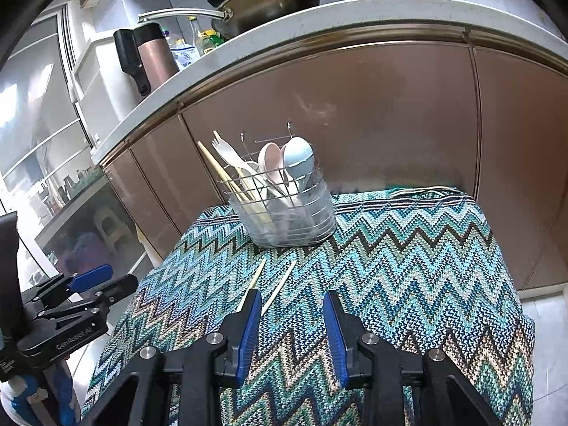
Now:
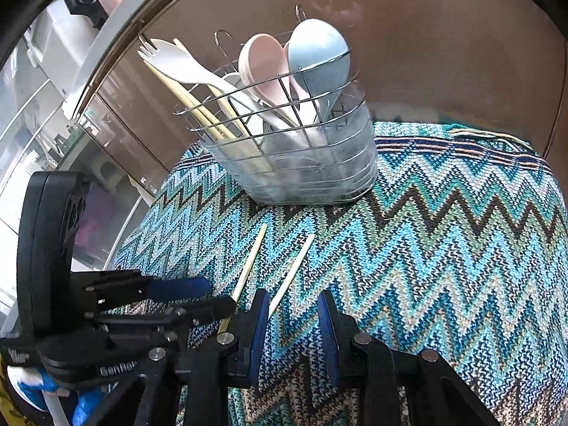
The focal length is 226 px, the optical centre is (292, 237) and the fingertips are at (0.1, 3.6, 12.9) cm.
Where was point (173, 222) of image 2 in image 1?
[194, 260]
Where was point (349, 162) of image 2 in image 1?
[315, 215]
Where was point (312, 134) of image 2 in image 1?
[294, 199]
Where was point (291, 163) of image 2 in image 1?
[283, 216]
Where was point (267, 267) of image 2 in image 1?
[266, 281]
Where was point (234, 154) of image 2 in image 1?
[250, 210]
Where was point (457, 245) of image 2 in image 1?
[386, 258]
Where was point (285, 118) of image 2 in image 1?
[280, 190]
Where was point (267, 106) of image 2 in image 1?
[271, 183]
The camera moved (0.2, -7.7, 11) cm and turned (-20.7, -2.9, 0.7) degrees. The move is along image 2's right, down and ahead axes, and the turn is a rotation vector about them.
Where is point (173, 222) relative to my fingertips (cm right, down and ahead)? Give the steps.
Match in image 1: (194, 260)
Lens distortion: too large to triangulate
Depth ≈ 28.4 cm
Right of the camera ≈ -16.7 cm
Down from the camera ≈ -2.1 cm
From the fingertips = (right, down, depth) − fingertips = (-16.7, -2.1, 28.4) − (0.1, 3.6, 12.9) = (-16.8, -5.7, 15.5) cm
Between the fingers? no
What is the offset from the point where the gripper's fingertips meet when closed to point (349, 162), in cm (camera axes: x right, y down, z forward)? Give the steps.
Match in image 1: (315, 215)
Lens distortion: too large to triangulate
Depth ≈ 15.9 cm
Right of the camera ≈ 4.3 cm
Down from the camera ≈ -5.6 cm
From the fingertips = (right, down, depth) − fingertips = (4.3, -5.6, 15.9) − (0.1, 3.6, 12.9) = (4.2, -9.2, 3.0) cm
Between the fingers? no
